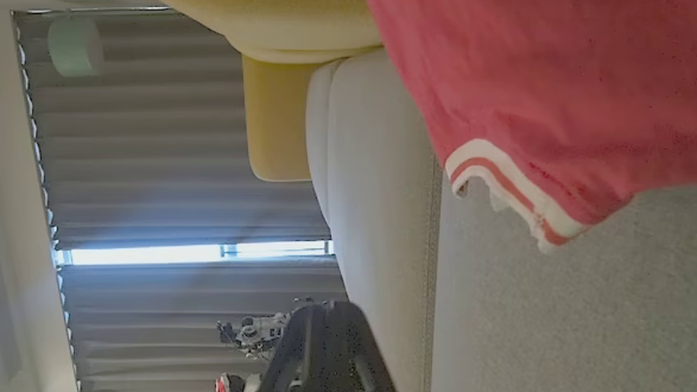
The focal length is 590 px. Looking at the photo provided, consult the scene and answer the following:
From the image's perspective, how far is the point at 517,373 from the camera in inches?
10.81

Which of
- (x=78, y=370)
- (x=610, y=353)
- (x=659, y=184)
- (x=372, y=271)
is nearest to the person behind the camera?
(x=659, y=184)

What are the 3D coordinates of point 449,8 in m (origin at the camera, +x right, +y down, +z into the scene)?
(0.032, -0.059, 0.199)

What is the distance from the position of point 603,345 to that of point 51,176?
4095 mm

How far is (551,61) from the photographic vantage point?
0.17 m

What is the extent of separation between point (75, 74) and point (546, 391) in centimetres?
383.3

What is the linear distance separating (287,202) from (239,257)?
0.51 metres

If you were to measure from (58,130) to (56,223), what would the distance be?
2.014ft

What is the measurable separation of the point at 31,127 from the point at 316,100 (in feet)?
7.26

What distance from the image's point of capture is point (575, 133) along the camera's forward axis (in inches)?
6.29

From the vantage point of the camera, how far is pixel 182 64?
3.78 m

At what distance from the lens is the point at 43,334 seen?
12.313 feet

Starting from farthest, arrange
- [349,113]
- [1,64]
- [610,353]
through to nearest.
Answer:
[1,64] > [349,113] > [610,353]

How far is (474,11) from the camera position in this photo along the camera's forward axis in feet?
0.62

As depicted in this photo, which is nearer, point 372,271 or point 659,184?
point 659,184

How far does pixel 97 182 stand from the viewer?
12.504 ft

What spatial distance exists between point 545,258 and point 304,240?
384.0cm

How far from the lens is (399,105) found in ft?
2.44

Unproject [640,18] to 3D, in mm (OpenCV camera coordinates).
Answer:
(69, -42, 147)

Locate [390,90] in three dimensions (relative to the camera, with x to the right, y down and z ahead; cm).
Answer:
(5.4, -13.6, 79.9)

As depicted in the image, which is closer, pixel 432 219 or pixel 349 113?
pixel 432 219

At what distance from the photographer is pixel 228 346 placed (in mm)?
3938

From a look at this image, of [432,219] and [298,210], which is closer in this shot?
[432,219]
